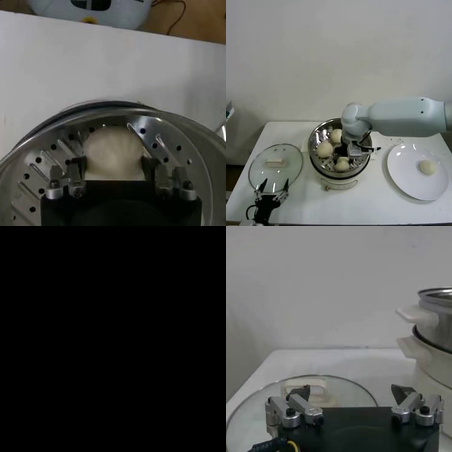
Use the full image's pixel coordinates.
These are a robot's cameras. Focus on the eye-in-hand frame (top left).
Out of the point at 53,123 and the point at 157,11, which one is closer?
the point at 53,123

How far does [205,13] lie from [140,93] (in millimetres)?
1124

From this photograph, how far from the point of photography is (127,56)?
1.265 feet

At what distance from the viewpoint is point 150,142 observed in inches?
9.90

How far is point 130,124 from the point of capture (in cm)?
24.0

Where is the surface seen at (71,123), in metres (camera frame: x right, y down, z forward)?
(-0.034, 0.008, 0.166)

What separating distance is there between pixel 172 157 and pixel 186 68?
0.222 m

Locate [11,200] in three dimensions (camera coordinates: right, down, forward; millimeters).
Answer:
(-115, 100, 222)

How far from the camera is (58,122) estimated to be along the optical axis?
165mm

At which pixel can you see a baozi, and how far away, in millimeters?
(113, 152), 229 millimeters

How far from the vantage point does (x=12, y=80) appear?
346 mm

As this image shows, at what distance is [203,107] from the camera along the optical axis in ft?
1.395

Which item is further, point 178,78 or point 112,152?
point 178,78

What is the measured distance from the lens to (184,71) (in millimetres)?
411

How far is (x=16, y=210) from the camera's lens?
227mm

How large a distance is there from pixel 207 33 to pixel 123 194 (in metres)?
1.344

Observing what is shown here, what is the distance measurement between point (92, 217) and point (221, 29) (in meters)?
1.441

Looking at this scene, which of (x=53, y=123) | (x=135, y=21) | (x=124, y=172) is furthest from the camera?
(x=135, y=21)
